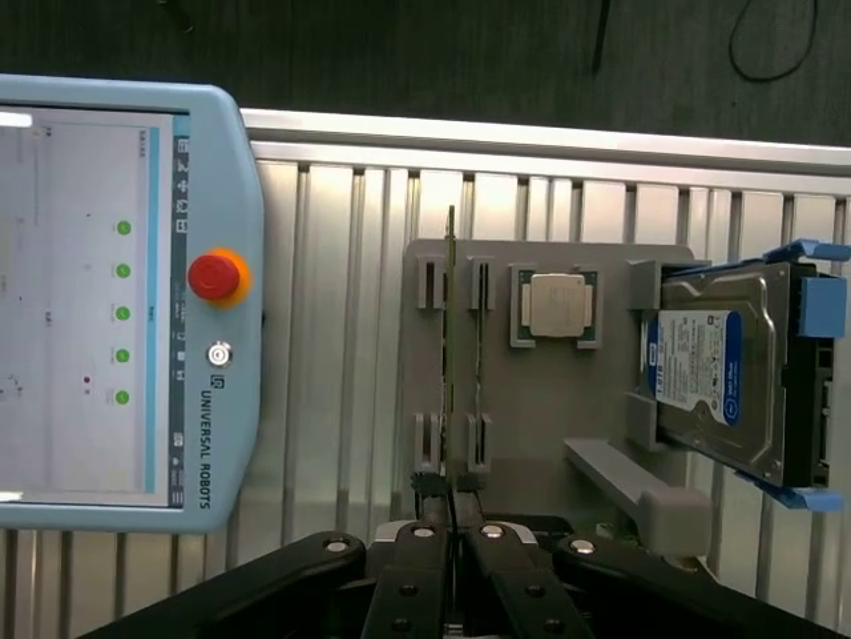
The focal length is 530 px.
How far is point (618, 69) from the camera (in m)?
1.235
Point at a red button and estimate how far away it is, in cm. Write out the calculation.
Pixel: (214, 273)
Endpoints: (188, 277), (240, 277)
Size in the image = 240 - 188 = 52 px
Physical size ≈ 3.0 cm
Distance = focal length * physical size / size in the image = 530 * 3.0 / 52 = 30.6 cm
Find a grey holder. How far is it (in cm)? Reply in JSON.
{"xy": [672, 515], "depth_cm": 24.1}
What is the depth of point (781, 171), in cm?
39.0
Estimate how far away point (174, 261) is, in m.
0.341
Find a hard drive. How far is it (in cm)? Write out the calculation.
Pixel: (734, 376)
Endpoints: (734, 467), (739, 265)
Size in the image = sqrt((739 - 734)^2 + (467 - 265)^2) = 202 px
Physical size ≈ 10.3 cm
Distance = focal length * physical size / size in the image = 530 * 10.3 / 202 = 27.0 cm
